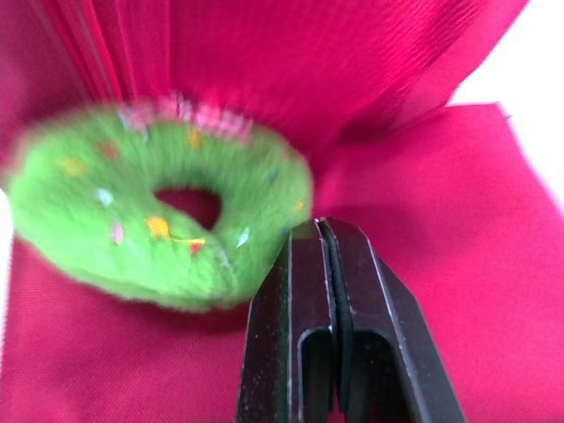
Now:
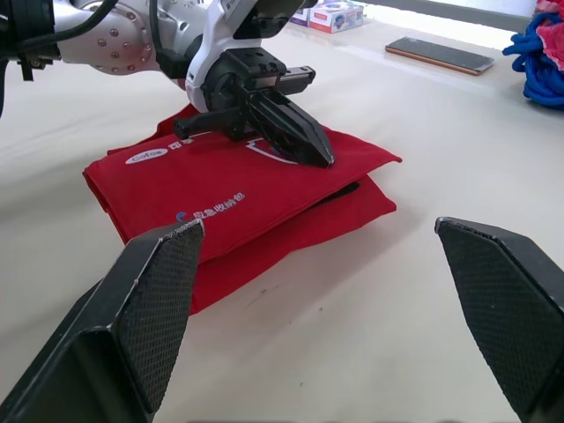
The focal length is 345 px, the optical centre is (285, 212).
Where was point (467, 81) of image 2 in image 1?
out of view
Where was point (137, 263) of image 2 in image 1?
on the gripper
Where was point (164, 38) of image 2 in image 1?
out of view
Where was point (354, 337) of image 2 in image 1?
out of view
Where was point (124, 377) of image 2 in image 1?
on the gripper
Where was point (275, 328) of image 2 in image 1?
out of view
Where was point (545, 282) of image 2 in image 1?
on the gripper
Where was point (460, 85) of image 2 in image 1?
out of view
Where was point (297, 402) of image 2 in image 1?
out of view
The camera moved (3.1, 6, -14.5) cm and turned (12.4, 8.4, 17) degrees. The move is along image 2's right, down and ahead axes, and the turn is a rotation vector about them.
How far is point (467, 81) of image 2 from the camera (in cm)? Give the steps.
Same point in image 1: out of view, so can't triangulate
Estimated depth ≈ 48.2 cm
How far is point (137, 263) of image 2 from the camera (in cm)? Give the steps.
Same point in image 1: it moves with the camera, so can't triangulate
Estimated depth ≈ 6.8 cm
